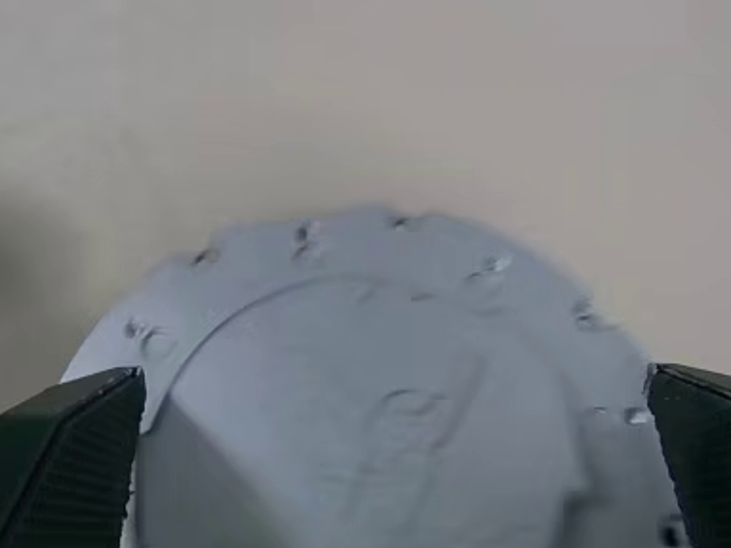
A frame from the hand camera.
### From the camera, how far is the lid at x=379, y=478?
Looking through the camera, the lid at x=379, y=478 is about 9.4 cm away.

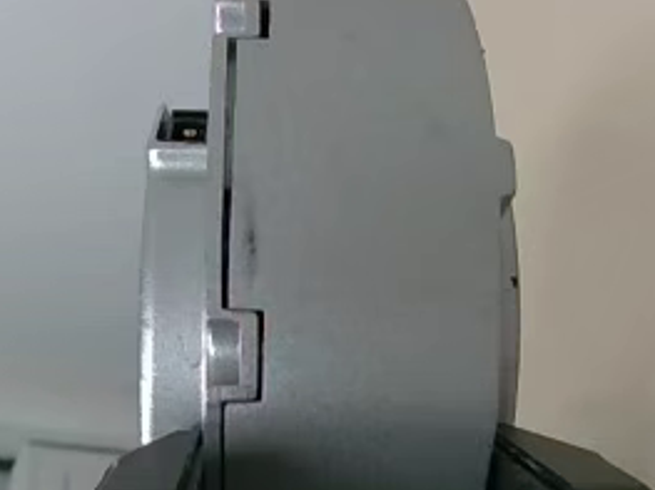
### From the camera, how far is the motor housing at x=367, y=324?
Looking through the camera, the motor housing at x=367, y=324 is about 9.3 cm away.

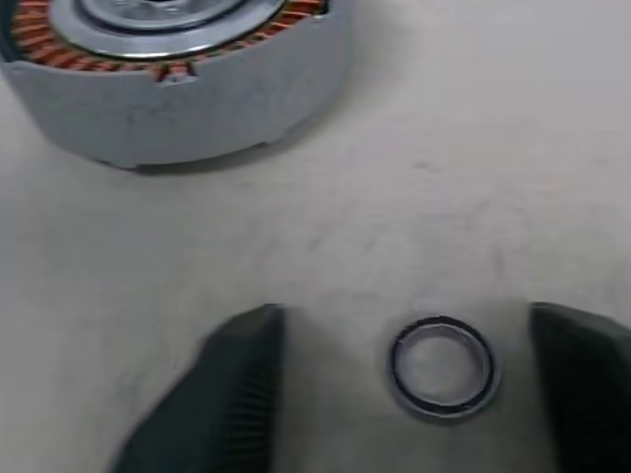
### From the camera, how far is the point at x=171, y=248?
Looking through the camera, the point at x=171, y=248 is about 11.7 cm away.

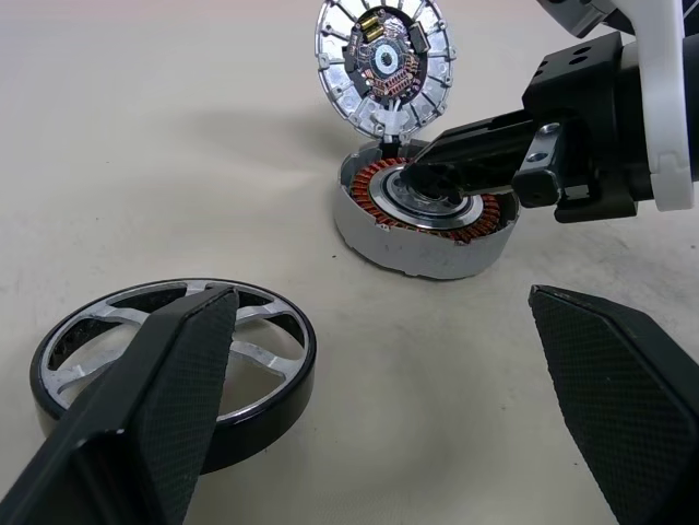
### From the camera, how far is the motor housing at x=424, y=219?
Looking through the camera, the motor housing at x=424, y=219 is about 20.0 cm away.

